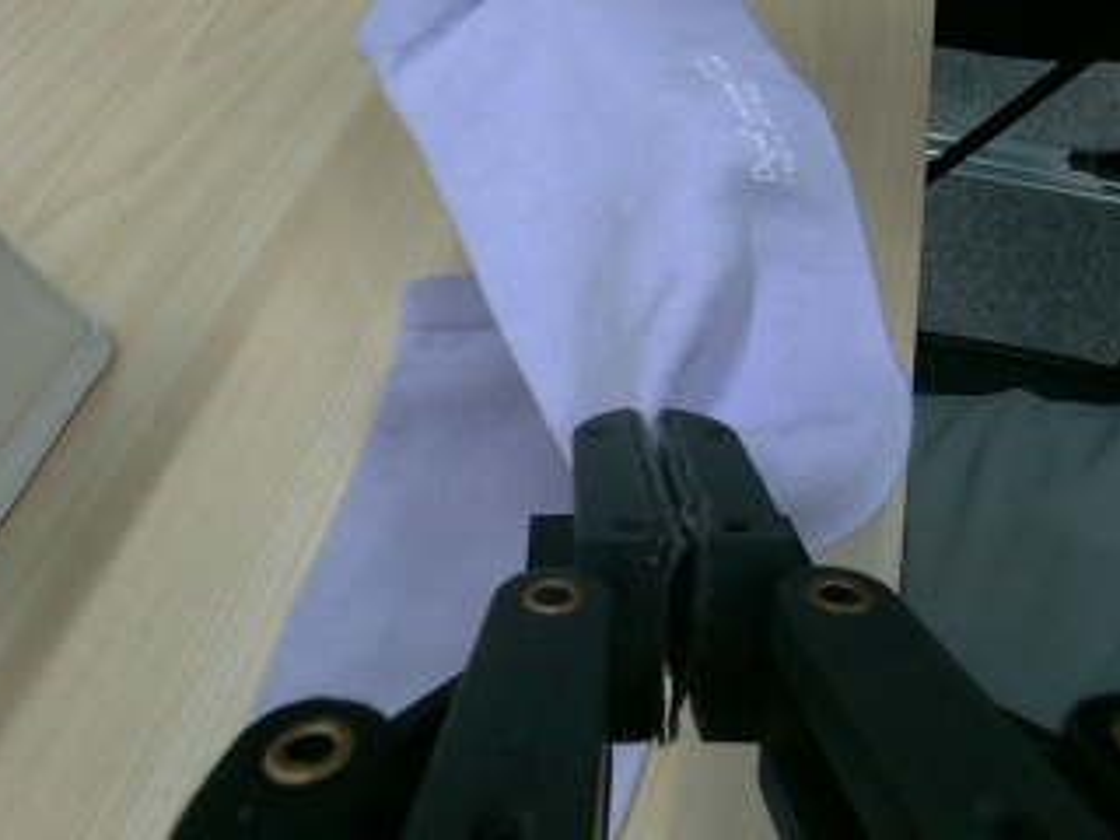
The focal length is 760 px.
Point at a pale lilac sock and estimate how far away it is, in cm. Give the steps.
Position in the image: (617, 120)
Opposite edges: (497, 325), (839, 156)
Size in the image = sqrt((839 - 497)^2 + (325 - 156)^2) = 381 px
Physical size ≈ 7.0 cm
Distance = focal length * physical size / size in the image = 760 * 7.0 / 381 = 14.0 cm
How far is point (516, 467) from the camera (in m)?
0.190
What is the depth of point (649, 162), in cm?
13.4
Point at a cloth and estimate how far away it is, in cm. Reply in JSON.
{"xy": [1114, 526], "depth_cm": 22.9}
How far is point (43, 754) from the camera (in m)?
0.155
